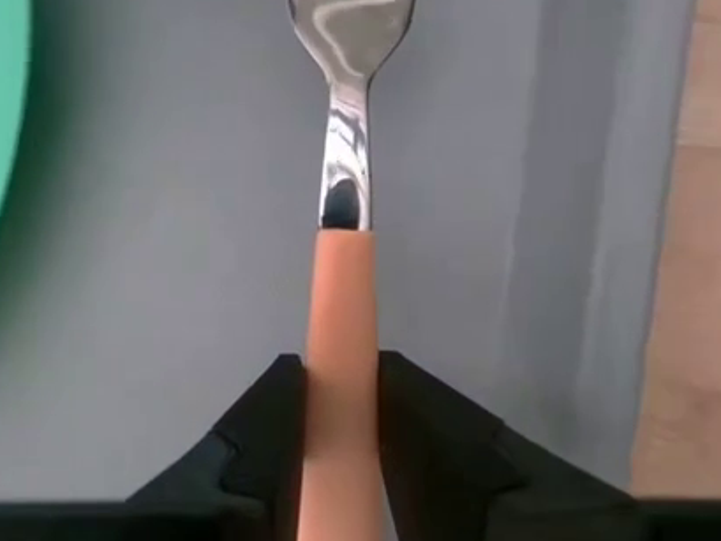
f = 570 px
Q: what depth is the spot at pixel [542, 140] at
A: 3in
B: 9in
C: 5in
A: C
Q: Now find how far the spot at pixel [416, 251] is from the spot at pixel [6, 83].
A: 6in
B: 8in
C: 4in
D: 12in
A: C
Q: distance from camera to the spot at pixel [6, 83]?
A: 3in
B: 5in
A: B
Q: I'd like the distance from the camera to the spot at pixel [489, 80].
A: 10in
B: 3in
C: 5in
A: C
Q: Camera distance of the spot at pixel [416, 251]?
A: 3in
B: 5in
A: B
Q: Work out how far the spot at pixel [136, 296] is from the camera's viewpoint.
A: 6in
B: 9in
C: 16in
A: A
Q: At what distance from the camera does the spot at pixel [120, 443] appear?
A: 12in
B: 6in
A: B
